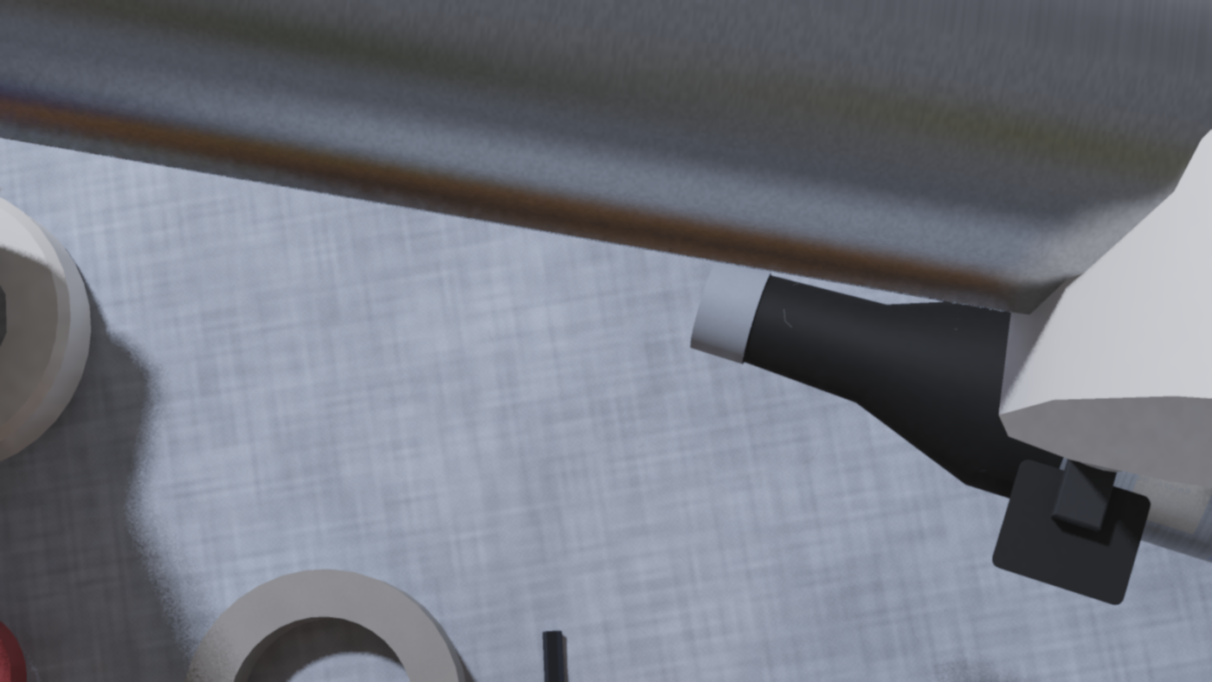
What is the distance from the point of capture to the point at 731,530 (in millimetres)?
791

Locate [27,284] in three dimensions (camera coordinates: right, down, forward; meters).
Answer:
(-0.242, -0.024, 0.787)

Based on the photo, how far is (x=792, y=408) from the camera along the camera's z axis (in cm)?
79.8

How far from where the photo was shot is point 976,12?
9.80 inches

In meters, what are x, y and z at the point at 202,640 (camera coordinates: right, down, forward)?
(-0.165, 0.122, 0.768)

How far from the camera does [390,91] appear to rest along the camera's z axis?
0.824 feet

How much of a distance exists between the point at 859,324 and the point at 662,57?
12.98 inches

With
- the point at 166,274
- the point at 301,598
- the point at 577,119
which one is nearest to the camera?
the point at 577,119

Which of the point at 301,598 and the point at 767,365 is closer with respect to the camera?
the point at 767,365

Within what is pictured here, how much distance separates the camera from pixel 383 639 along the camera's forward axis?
0.765 m

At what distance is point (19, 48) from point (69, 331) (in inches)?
21.95

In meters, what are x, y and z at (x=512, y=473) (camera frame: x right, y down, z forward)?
(-0.040, 0.056, 0.799)

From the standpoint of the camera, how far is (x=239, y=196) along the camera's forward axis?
32.50 inches

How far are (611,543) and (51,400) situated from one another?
0.796ft

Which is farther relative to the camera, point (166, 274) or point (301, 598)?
point (166, 274)

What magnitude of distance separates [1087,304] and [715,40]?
0.213ft

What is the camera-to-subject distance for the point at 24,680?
79.0 centimetres

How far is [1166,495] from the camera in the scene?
1.781 ft

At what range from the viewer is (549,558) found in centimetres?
79.2

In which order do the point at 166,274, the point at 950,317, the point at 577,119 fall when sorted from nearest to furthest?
the point at 577,119
the point at 950,317
the point at 166,274

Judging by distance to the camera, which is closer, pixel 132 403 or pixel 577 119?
pixel 577 119

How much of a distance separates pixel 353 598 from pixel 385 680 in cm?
4.2

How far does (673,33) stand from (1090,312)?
2.77 inches
